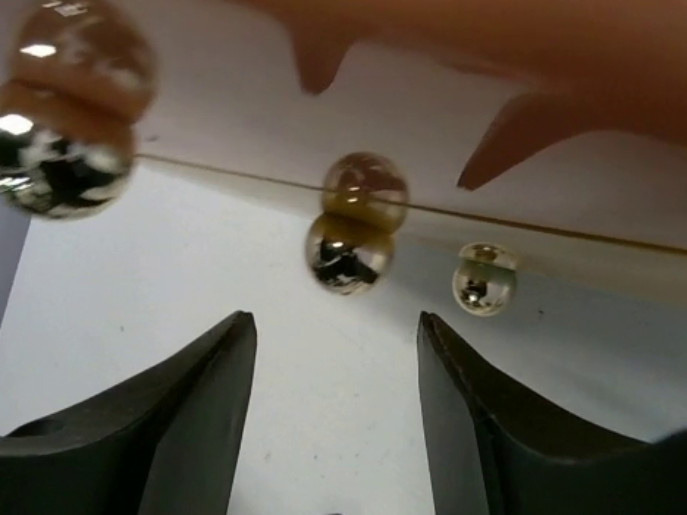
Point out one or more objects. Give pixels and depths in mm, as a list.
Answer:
- round knob (350, 256): 139 mm

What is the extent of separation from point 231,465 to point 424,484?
0.174 m

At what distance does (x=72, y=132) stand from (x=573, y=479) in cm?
8.0

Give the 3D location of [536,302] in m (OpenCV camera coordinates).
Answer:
(0.085, 0.020, 0.250)

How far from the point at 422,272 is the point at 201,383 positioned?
0.668 ft

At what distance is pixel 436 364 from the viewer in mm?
118

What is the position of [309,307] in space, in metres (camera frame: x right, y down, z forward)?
(-0.020, 0.030, 0.342)

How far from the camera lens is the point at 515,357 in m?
0.252

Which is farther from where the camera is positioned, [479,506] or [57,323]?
[57,323]

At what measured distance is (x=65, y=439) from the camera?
0.228 feet

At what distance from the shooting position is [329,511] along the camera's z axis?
0.307 m

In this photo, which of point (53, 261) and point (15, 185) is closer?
point (15, 185)

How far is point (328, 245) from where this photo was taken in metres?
0.140

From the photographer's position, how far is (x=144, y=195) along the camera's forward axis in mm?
489

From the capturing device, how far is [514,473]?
0.060 metres

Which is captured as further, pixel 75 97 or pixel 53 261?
pixel 53 261

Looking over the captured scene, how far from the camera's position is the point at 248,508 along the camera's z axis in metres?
0.347

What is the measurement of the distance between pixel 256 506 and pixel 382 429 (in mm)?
108
